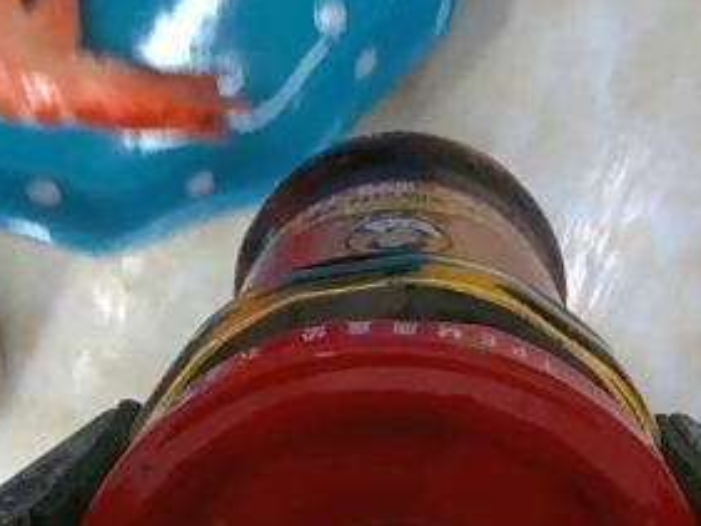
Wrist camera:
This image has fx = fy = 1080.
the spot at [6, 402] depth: 12.2 inches.
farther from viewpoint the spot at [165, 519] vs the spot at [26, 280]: The spot at [26, 280].
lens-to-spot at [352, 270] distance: 4.9 inches.
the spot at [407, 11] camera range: 10.3 inches.
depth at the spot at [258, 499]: 3.9 inches.
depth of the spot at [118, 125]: 10.6 inches.
